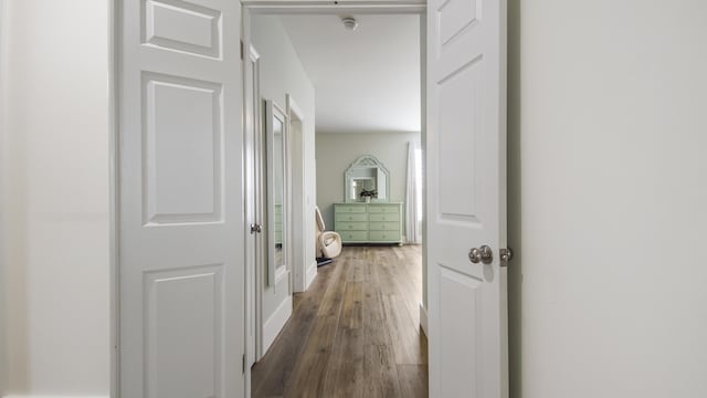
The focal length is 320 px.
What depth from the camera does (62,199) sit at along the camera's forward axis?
1390 mm

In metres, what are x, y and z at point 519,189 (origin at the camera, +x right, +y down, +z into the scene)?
(0.58, -0.03, 1.11)

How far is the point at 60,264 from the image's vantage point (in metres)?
1.39

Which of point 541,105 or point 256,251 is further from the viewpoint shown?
point 256,251

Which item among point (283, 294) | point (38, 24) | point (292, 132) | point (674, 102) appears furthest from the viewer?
point (292, 132)

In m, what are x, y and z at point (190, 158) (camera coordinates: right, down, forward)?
(-0.71, -0.17, 1.37)

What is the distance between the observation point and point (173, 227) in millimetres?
1347

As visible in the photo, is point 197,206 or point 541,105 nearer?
point 541,105

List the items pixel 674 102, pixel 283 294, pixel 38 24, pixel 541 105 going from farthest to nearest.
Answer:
pixel 283 294, pixel 38 24, pixel 541 105, pixel 674 102

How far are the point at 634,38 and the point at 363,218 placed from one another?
623 centimetres

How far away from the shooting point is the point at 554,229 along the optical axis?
93 centimetres

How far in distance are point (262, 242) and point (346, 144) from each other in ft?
17.7

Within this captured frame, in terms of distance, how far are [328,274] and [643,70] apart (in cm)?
399

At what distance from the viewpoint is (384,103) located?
16.7 feet

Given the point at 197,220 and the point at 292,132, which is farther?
the point at 292,132

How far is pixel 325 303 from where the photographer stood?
10.2 feet

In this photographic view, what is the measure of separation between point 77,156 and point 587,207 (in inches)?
75.0

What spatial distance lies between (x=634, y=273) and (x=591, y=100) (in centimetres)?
42

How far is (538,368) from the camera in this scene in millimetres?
1011

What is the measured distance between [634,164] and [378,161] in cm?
671

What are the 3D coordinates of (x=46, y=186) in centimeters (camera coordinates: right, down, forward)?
(-134, -6, 139)

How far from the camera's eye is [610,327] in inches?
29.0

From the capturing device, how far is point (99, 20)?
139 cm
